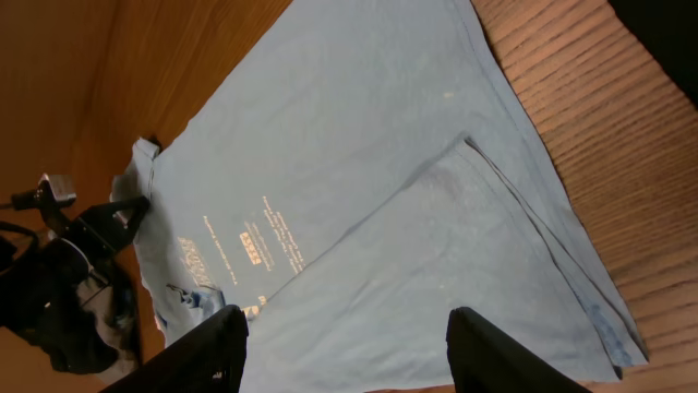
Which sits in front relative to the camera, the point at <575, 281> or the point at <163, 331>? Answer in a sentence.
Answer: Measured from the camera, the closer of the point at <575, 281> and the point at <163, 331> is the point at <575, 281>.
What is the distance between the camera and the point at <133, 216>? Answer in a sentence.
Answer: The camera's distance to the point at <133, 216> comes out to 48.6 cm.
Is distance camera to the point at <334, 193> smaller than 72 cm? Write 1 for yes and 0 for no.
Answer: 1
For this image, determine the depth of the point at <128, 149>. Answer in a sentence.
Answer: Along the camera's viewing axis, the point at <128, 149> is 54.9 cm out.
quick check: the point at <123, 34> or the point at <352, 121> closer to cam? Answer in a sentence.
Answer: Comparing how far the point at <123, 34> and the point at <352, 121> are from the camera, the nearer is the point at <352, 121>.
